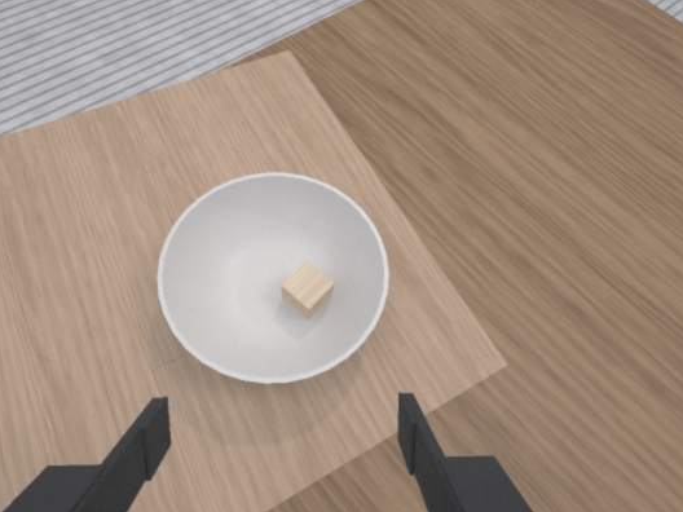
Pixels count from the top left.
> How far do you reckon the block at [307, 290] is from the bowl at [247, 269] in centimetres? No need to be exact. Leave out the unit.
6
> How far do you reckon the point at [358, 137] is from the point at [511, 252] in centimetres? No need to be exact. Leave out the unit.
18
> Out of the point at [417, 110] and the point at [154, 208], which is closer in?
point at [154, 208]
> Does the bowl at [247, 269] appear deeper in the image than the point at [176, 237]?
yes
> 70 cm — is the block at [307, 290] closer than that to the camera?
yes
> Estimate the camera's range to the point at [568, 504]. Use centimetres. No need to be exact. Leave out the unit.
29
